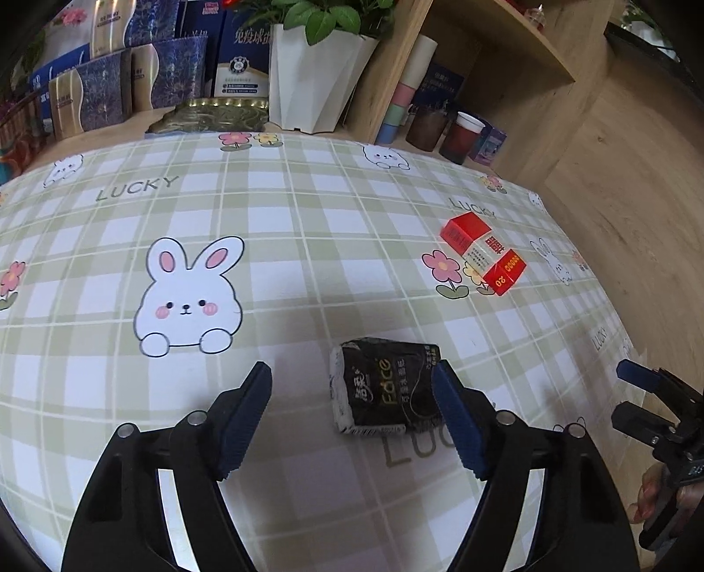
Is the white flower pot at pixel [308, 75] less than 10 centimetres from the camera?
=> No
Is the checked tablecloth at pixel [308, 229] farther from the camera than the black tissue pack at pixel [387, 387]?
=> Yes
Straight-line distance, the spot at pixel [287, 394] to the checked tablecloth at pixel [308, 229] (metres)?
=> approx 0.131 metres
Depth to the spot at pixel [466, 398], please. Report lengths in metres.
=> Somewhere near 0.080 metres.
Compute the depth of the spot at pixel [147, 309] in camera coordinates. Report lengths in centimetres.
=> Close to 13.2 centimetres.
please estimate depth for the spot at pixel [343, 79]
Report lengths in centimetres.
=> Depth: 32.0 centimetres.
